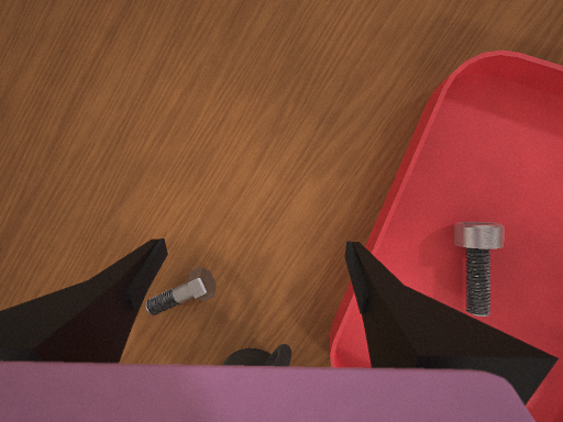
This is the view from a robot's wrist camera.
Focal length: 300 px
### The bolt seen at <478, 262> from the tray seen at <481, 179>, distance, in cm? Use a full sentence.
From the bolt seen at <478, 262> to the tray seen at <481, 179> it is 6.4 cm.

### Find the depth of the tray seen at <481, 179>. In cm, please. Use a full sentence.
Looking through the camera, the tray seen at <481, 179> is about 23.1 cm away.

### Kindly provide the distance between the surface at <91, 73> and the surface at <296, 300>. In cm, please. Use a full sentence.
The surface at <91, 73> and the surface at <296, 300> are 27.9 cm apart.

### Which of the bolt seen at <478, 262> and the surface at <63, 78> is the camera farther from? Use a full sentence.
Checking the bolt seen at <478, 262> against the surface at <63, 78>, the farther from the camera turns out to be the surface at <63, 78>.

### Estimate the distance between the camera and the surface at <536, 134>. In cm, please. Use a full sentence.
From where the picture was taken, the surface at <536, 134> is about 22.3 cm away.

### Tell me how far into the scene the surface at <91, 73> sits, measured from the camera. In cm, please. Use a full sentence.
As far as I can tell, the surface at <91, 73> is 27.7 cm from the camera.

### Tell me how far into the scene the surface at <214, 344> sits, measured from the camera. In cm, please. Use a full sentence.
Relative to the camera, the surface at <214, 344> sits at a depth of 27.5 cm.

### Give me the range from the camera to the surface at <296, 300>. In cm, please. Use a full sentence.
Measured from the camera, the surface at <296, 300> is 26.1 cm away.

